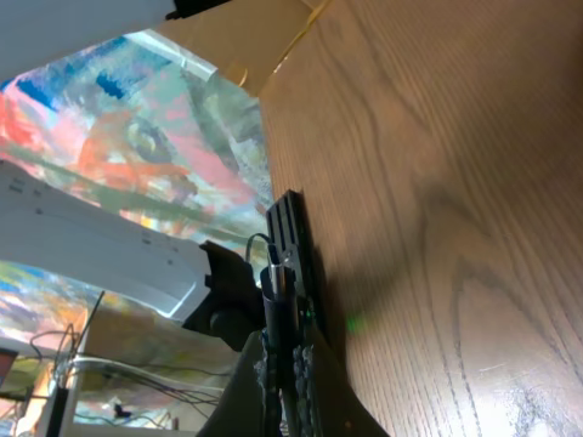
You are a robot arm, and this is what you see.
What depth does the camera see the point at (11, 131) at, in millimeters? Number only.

868

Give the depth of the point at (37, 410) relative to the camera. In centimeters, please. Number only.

162.6

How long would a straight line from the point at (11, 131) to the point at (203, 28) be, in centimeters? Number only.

51.7

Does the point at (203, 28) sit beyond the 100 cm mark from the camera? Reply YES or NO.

NO

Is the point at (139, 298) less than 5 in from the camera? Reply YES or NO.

NO

